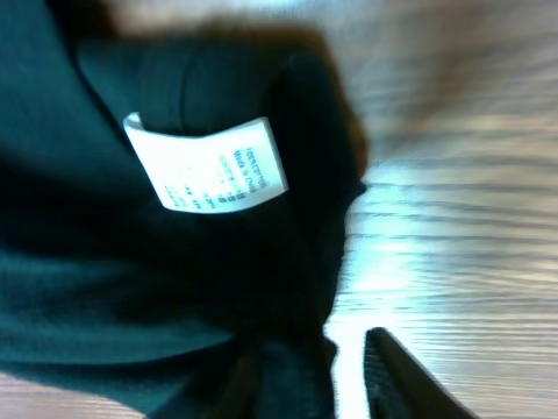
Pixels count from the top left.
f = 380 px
(1) Give the end-effector-frame move to the label @ (215, 174), all three parts. (in centimetres) Say it as you would aloud.
Solution: left three centimetres, up four centimetres, forward two centimetres
(2) Does reaching the dark cloth @ (117, 296) mean moving the hand left or right?
Solution: left
(3) Along the gripper's forward direction, how far do the fingertips have left to the dark cloth @ (117, 296) (centimetres)? Say it as you would aloud.
Solution: four centimetres
